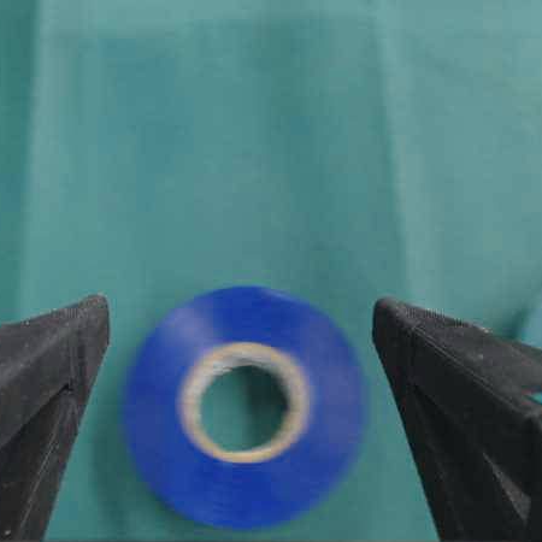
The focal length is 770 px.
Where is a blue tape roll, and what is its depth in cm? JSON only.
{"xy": [236, 325], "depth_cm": 24.5}
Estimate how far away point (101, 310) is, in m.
0.158
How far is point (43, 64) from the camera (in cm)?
30.1
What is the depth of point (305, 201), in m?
0.279
